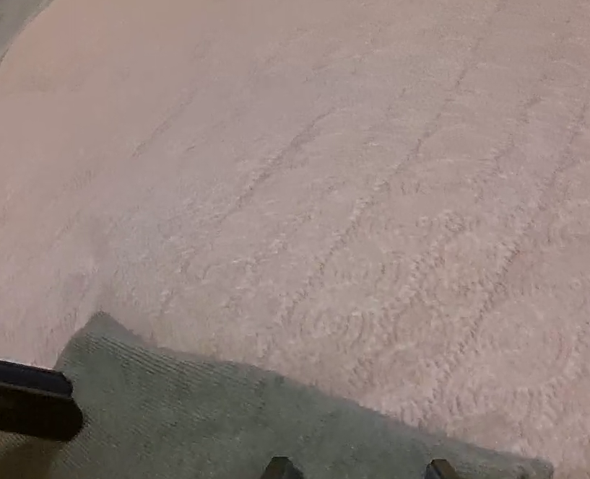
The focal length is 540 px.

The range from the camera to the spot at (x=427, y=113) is 26.3 centimetres.
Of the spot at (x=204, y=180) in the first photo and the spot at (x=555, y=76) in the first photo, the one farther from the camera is the spot at (x=204, y=180) in the first photo.
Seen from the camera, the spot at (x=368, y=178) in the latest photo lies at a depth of 25.1 centimetres.
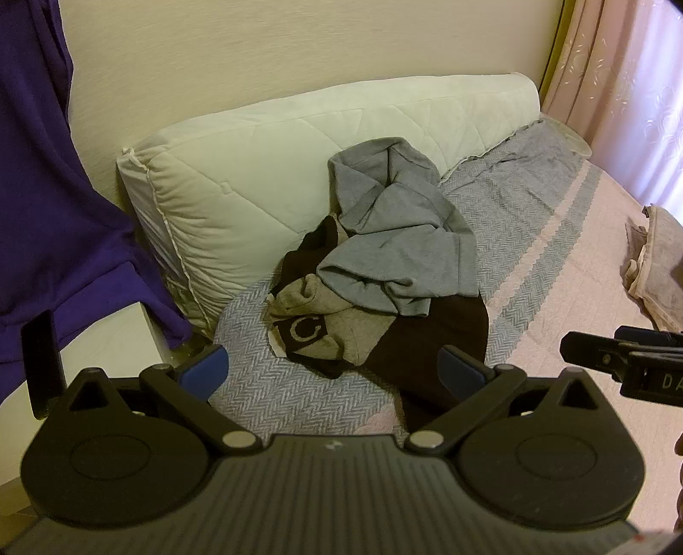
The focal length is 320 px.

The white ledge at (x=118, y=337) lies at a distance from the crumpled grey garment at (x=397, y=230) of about 47.0 centimetres.
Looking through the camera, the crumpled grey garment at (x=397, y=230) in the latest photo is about 54.3 centimetres away.
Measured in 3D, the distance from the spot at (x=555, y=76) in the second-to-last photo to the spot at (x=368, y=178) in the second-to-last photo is 11.4 centimetres.
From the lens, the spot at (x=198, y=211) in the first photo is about 28.7 centimetres away.
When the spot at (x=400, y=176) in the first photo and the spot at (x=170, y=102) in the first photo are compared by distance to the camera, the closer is the spot at (x=400, y=176) in the first photo.
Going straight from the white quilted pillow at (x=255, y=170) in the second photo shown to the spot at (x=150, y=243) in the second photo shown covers 27.3 centimetres.
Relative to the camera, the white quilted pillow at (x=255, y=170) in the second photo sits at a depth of 45.0 centimetres.
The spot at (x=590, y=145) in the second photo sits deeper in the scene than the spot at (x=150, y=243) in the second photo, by 81.6 centimetres.
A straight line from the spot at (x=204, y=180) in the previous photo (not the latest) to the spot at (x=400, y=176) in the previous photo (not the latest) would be 11.4 centimetres long.
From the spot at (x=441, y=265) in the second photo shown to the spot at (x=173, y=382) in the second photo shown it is 50.1 centimetres.
